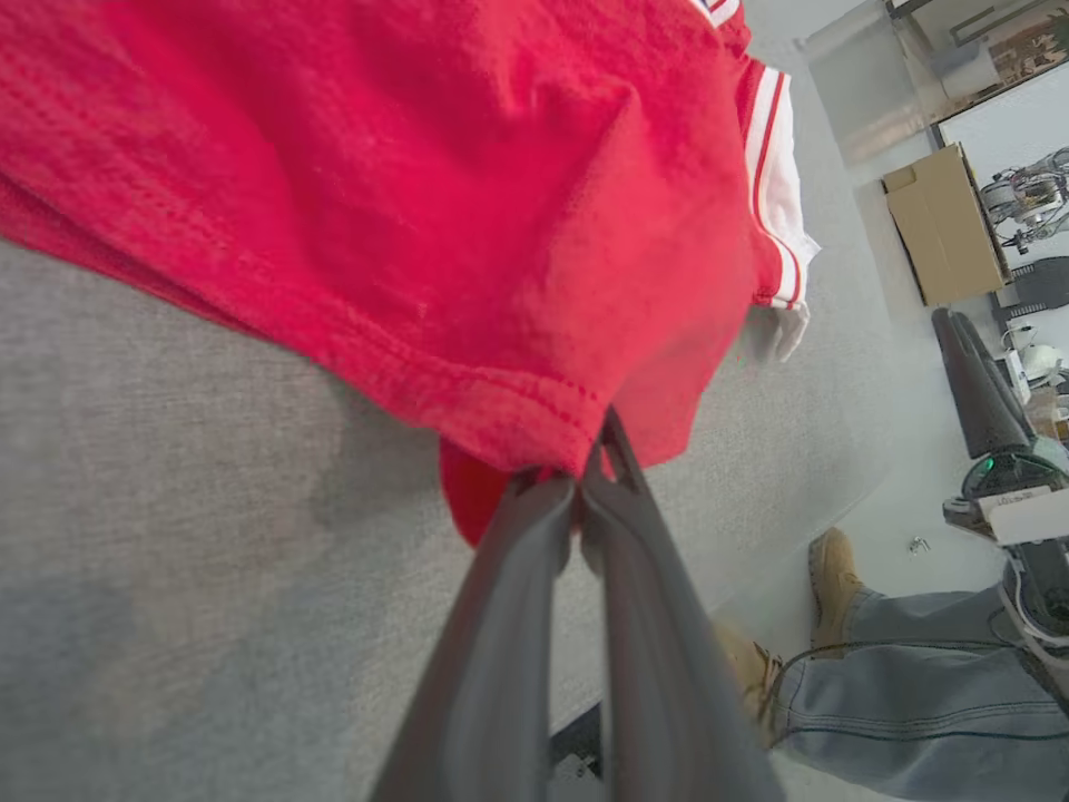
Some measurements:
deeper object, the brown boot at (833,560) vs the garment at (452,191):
the brown boot
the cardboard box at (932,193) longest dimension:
61 cm
